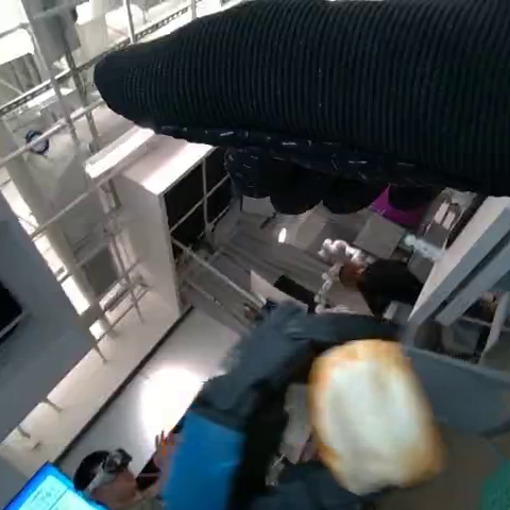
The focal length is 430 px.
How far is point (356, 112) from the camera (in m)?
0.078
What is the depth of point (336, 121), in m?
0.080
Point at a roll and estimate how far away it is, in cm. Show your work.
Pixel: (372, 426)
Edge pixels: (345, 343), (391, 485)
Apparent size = √((391 − 345)² + (485 − 343)²) = 149 px
Real size ≈ 5.2 cm
Depth = focal length × real size ÷ apparent size = 430 × 5.2 ÷ 149 = 15.0 cm
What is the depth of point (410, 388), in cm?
16.0
